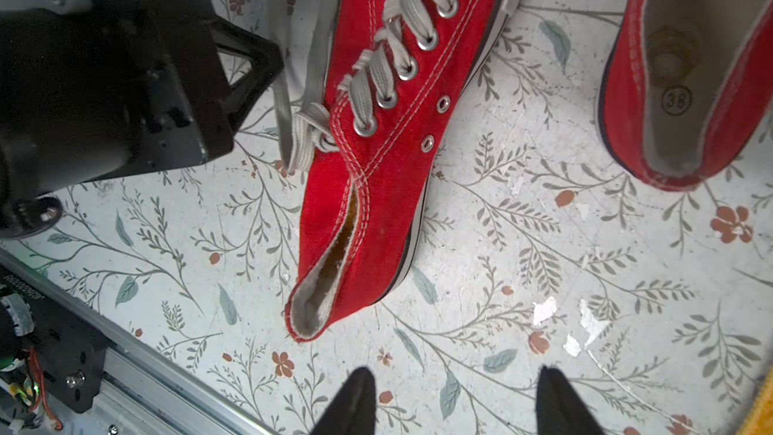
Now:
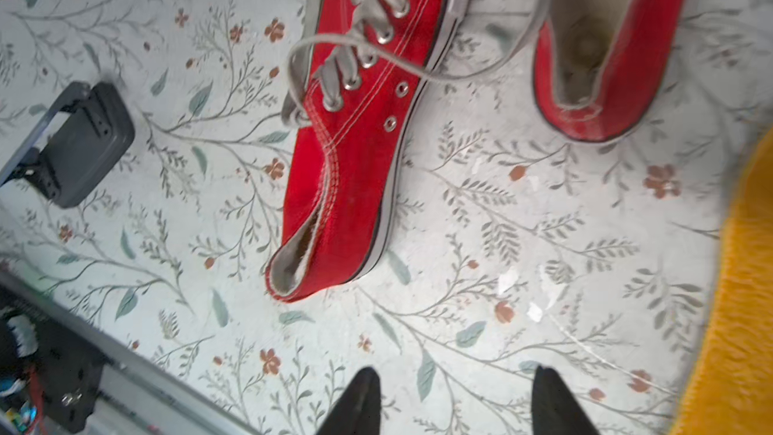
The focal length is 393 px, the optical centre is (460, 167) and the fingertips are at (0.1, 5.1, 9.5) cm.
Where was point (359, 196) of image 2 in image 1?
[389, 226]
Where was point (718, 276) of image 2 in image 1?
out of view
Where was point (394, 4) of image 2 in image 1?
[439, 1]
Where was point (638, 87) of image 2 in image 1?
[737, 133]
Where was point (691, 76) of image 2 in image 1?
out of view
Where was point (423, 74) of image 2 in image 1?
[466, 83]
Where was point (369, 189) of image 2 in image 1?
[399, 217]
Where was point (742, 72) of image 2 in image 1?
out of view
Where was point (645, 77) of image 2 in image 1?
[746, 122]
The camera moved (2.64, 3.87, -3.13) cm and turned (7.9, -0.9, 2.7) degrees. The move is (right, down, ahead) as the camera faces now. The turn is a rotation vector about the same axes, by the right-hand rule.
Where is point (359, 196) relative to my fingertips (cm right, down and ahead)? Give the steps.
Same point in image 1: (389, 226)
Lens distortion: small
Corrected for the turn = (389, 226) rotated by (-7.9, 0.9, -2.7) degrees = (397, 286)
Disparity in y = 286 − 196 = 90 px
Pixels from centre = 286 − 167 = 119 px
Depth = (focal length × move down − pixels from centre × move ahead) ÷ disparity = (393 × 3.87 − 119 × (-3.13)) ÷ 90 = (1520.91 − (-372.47)) ÷ 90 = 1893.38 ÷ 90 = 21.0 cm
Right of the camera = (x − centre x) × depth ÷ focal length = (359 − 460) × 21.0 ÷ 393 = -5.4 cm
Down from the camera = (y − centre y) × depth ÷ focal length = (196 − 167) × 21.0 ÷ 393 = 1.5 cm
Offset = (right, down, depth) − fingertips = (-5.4, 1.5, 21.0) − (0.1, 5.1, 9.5) = (-5.5, -3.6, 11.5) cm
Between the fingers? no
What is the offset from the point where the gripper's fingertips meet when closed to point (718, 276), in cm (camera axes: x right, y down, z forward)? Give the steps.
Same point in image 1: out of view, so can't triangulate
Depth by eye ≈ 20.1 cm
Right of the camera ≈ 13.3 cm
Down from the camera ≈ 5.2 cm
Offset = (right, down, depth) − fingertips = (13.3, 5.2, 20.1) − (0.1, 5.1, 9.5) = (13.2, 0.1, 10.6) cm
Between the fingers? no
